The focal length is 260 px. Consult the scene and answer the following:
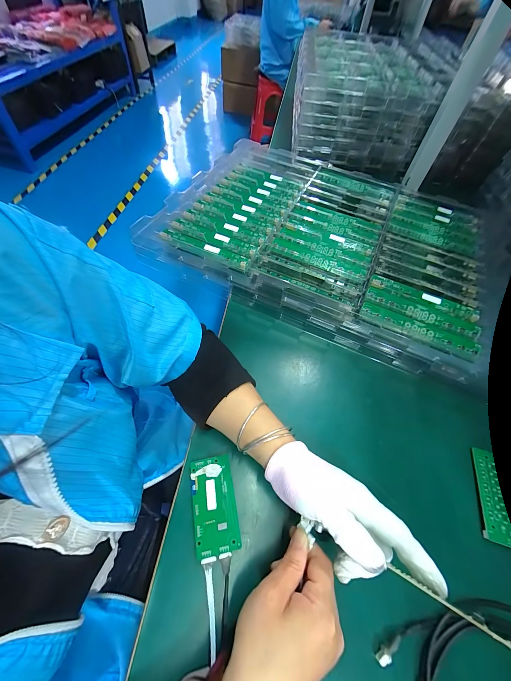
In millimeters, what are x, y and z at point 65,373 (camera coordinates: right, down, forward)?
(-138, 24, 189)

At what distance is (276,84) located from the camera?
1963mm

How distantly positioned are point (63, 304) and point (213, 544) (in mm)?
277

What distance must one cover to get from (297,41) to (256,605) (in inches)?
112.03

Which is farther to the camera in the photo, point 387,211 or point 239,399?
point 387,211

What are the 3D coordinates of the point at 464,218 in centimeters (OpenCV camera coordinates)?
(44.6, -26.0, 55.4)

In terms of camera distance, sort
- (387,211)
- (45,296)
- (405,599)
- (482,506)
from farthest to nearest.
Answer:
(387,211), (482,506), (405,599), (45,296)

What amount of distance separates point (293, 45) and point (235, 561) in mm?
2835

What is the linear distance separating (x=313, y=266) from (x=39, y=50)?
264.1 cm

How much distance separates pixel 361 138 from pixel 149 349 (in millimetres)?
784

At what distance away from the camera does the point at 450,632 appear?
256 millimetres

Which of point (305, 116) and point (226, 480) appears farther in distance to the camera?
point (305, 116)

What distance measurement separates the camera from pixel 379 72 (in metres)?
0.708

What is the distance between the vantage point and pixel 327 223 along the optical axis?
1.724 ft

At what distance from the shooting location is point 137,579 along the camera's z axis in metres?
0.378

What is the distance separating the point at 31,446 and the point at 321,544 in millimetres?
250

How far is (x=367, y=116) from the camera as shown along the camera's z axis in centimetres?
65.1

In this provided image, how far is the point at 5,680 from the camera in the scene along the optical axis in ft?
0.516

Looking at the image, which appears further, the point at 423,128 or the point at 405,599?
the point at 423,128

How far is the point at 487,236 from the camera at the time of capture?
1.708ft

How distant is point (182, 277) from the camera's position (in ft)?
1.626

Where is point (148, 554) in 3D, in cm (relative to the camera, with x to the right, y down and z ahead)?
(-16.6, 33.3, 40.3)

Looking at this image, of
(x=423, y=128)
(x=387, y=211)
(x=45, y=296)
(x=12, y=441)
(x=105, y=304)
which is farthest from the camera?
(x=423, y=128)
